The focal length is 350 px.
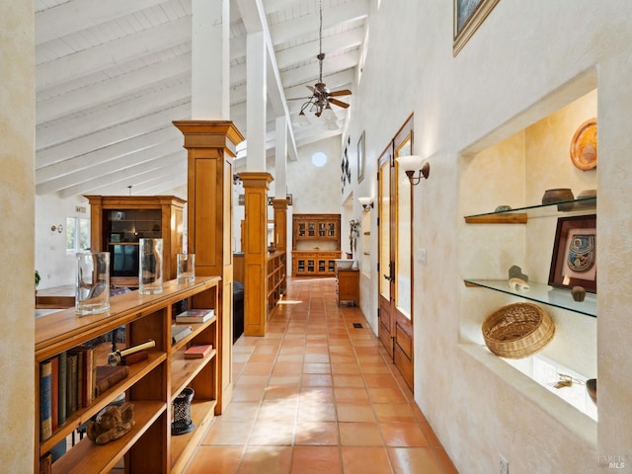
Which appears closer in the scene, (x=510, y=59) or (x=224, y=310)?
(x=510, y=59)

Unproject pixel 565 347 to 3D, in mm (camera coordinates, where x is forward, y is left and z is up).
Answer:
(1759, -1265, -559)

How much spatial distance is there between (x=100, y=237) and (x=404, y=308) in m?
5.16

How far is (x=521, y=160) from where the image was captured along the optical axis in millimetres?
2029

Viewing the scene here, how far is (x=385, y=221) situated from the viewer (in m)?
4.57

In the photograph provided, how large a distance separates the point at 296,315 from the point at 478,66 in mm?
4959

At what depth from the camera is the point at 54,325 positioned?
45.5 inches

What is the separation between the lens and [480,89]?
1.73 m

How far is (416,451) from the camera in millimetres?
2186

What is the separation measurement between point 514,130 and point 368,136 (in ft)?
14.7

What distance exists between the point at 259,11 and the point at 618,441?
217 inches

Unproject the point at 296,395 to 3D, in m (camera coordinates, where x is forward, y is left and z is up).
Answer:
(2.96, 0.16, -1.36)

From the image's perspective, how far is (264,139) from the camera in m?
5.21

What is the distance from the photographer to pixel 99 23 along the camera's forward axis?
412cm

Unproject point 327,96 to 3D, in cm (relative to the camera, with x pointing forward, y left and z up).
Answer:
(563, -18, 229)

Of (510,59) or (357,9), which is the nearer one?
(510,59)

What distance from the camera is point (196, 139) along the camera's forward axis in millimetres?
2660

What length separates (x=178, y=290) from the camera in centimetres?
191

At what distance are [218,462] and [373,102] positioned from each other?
5040mm

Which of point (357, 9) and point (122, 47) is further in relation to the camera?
point (357, 9)

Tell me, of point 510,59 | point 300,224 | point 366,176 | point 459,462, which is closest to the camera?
point 510,59

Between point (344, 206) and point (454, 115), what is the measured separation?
10014 mm

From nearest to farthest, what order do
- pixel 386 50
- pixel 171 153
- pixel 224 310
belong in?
1. pixel 224 310
2. pixel 386 50
3. pixel 171 153
